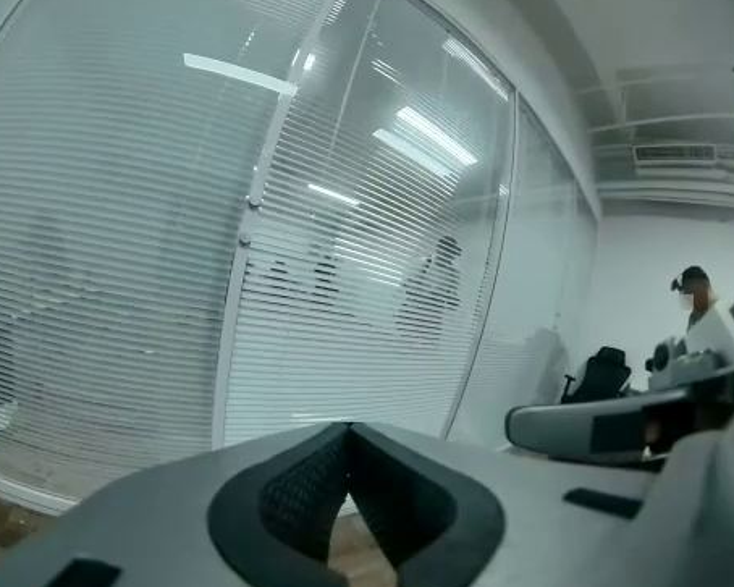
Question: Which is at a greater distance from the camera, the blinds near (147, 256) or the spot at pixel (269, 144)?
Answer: spot at pixel (269, 144)

